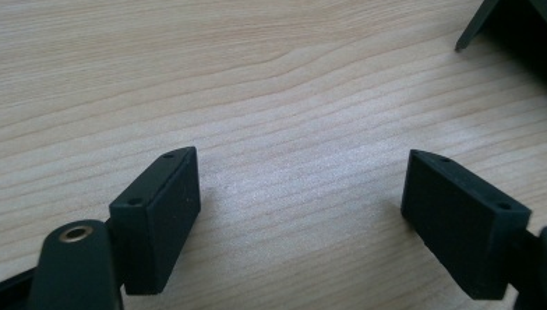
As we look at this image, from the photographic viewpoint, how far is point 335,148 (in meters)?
0.120

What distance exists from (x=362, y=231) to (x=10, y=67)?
16.7 centimetres

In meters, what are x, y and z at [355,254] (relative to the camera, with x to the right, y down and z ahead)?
(0.027, 0.034, 0.102)

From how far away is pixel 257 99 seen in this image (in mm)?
131

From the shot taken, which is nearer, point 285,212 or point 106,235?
point 106,235

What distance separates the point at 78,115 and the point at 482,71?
0.181 meters

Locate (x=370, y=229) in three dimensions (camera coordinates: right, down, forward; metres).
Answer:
(0.034, 0.026, 0.106)

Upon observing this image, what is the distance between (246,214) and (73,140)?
7.6 centimetres

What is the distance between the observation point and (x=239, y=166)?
11.6cm

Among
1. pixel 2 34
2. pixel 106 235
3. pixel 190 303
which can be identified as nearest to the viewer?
pixel 106 235

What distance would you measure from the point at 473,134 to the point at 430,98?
0.075 feet

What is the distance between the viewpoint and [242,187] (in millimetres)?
112

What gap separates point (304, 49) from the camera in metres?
0.144

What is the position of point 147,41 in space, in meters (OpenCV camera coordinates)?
(-0.061, -0.055, 0.145)

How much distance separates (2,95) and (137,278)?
12.0 cm

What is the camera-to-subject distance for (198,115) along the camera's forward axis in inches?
4.97

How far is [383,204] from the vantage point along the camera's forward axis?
0.110 m

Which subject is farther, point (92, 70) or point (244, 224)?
point (92, 70)

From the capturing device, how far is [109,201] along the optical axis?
109 mm

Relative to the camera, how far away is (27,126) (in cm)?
12.2

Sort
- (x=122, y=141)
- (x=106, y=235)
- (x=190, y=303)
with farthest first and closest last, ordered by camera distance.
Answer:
(x=122, y=141), (x=190, y=303), (x=106, y=235)

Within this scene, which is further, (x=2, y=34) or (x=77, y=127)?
(x=2, y=34)

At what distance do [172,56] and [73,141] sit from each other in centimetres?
5.6
